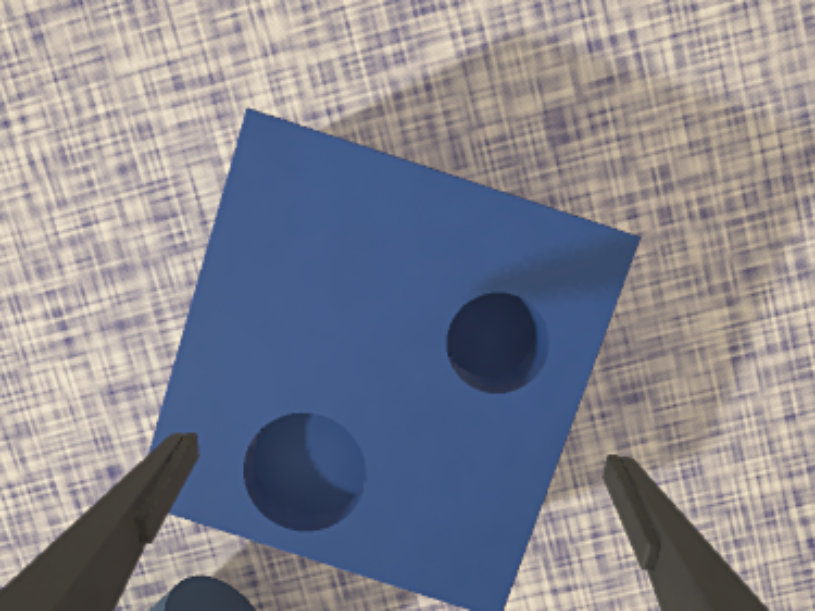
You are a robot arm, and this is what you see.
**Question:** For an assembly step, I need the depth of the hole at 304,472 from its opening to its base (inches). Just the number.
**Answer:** 0.5

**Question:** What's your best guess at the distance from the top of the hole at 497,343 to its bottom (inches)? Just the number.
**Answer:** 0.9

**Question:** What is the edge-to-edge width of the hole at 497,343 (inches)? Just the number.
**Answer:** 1.1

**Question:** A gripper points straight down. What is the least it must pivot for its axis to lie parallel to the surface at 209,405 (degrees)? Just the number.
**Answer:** 90

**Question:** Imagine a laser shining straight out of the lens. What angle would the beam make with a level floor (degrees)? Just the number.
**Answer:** 84

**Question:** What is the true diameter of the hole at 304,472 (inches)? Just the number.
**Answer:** 1.4

